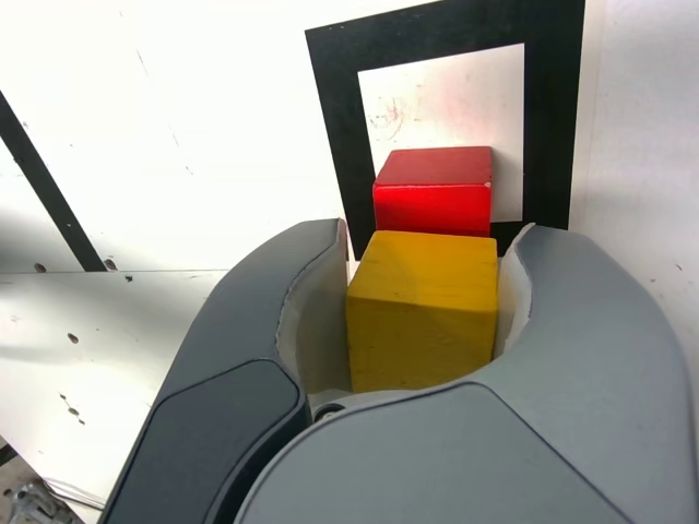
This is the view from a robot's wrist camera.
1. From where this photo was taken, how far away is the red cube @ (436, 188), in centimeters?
About 14.2 centimeters from the camera.
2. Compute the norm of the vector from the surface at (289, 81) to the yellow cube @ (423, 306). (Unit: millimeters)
Just about 117 millimeters.
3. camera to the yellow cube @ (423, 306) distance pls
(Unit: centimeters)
It's roughly 11.0 centimeters from the lens.
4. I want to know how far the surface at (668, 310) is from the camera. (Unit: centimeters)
About 18.8 centimeters from the camera.
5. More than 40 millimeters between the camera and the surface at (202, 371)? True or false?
true
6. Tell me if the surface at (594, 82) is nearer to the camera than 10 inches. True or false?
true
